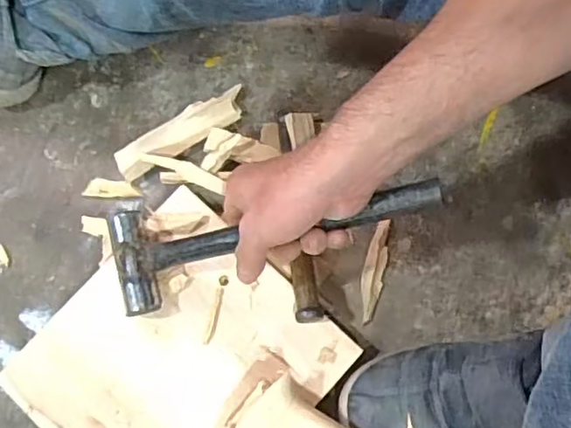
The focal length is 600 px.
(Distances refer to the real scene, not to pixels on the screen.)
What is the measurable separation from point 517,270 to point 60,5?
46.9 centimetres

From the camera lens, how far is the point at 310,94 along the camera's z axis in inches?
23.80

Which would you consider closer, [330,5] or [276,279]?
[330,5]

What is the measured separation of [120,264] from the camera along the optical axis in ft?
1.68

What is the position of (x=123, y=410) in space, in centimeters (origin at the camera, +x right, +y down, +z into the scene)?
(-14.1, 17.2, 51.9)

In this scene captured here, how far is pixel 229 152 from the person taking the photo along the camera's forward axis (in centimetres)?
56.9

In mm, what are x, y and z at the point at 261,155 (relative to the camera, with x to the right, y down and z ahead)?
(-23, -56, 577)

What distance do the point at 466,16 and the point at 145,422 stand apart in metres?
0.41

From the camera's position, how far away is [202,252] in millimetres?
488

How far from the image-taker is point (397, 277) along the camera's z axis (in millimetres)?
554

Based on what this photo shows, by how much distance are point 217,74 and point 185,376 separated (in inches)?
11.88

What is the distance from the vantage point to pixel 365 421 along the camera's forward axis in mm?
491

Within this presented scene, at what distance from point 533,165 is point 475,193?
66 mm

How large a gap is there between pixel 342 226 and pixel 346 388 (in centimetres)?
15.5

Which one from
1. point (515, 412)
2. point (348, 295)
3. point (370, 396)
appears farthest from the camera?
point (348, 295)

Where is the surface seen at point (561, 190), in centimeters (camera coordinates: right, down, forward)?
(26.9, -2.3, 58.0)

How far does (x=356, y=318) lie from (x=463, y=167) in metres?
0.18

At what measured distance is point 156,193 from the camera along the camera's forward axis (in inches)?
23.20

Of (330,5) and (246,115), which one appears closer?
(330,5)

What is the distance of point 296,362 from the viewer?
0.52 m

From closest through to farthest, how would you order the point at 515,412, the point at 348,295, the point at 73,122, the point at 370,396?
1. the point at 515,412
2. the point at 370,396
3. the point at 348,295
4. the point at 73,122

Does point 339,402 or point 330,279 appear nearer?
point 339,402

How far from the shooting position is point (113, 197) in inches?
23.13
